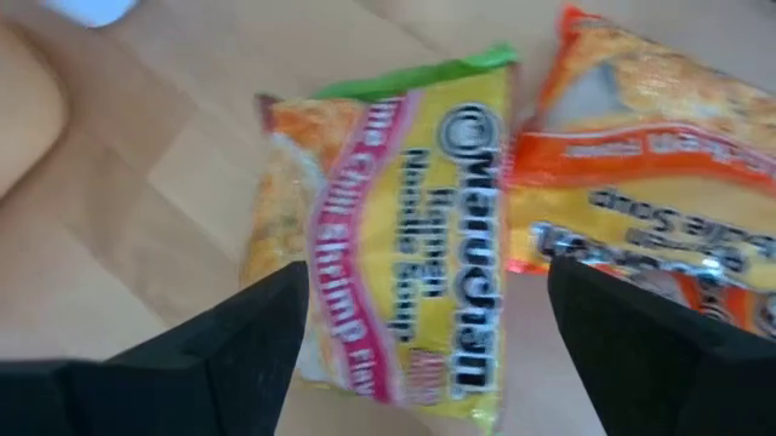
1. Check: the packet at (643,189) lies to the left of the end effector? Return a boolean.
False
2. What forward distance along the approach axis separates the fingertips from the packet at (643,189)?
Something like 3.6 centimetres.
